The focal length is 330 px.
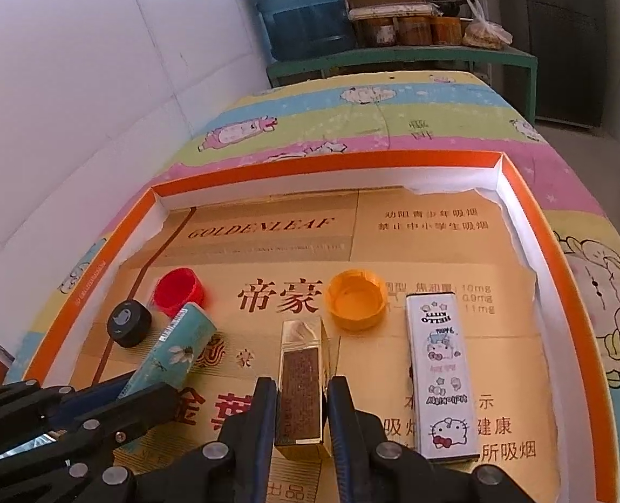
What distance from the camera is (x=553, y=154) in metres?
0.265

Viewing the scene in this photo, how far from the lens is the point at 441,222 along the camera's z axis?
0.205 metres

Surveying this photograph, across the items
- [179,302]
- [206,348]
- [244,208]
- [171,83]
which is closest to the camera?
[206,348]

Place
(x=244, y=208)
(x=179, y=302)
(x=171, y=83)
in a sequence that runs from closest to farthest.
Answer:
1. (x=179, y=302)
2. (x=244, y=208)
3. (x=171, y=83)

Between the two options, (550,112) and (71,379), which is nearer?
(71,379)

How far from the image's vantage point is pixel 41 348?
0.157 metres

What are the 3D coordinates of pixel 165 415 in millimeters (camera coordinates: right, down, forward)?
(-66, 72, 126)

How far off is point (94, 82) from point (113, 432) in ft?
1.362

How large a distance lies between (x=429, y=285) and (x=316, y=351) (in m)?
0.074

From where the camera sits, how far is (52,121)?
0.263 metres

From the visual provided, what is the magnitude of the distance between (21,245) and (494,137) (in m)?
0.492

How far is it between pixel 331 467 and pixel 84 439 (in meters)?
0.097

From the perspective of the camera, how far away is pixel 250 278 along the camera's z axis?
7.72 inches

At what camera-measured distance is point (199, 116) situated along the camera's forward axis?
55.7cm

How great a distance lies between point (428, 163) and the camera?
226 mm

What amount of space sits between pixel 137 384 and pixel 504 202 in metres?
0.250

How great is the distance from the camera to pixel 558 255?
0.130 m

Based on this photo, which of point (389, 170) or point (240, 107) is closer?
point (389, 170)

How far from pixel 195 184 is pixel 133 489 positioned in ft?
0.839

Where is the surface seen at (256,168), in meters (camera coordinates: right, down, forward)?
(-0.042, -0.067, 0.257)

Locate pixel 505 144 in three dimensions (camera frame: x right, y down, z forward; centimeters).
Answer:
(20.0, -11.7, 28.7)

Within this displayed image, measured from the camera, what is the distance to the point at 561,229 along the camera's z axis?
18.4 centimetres
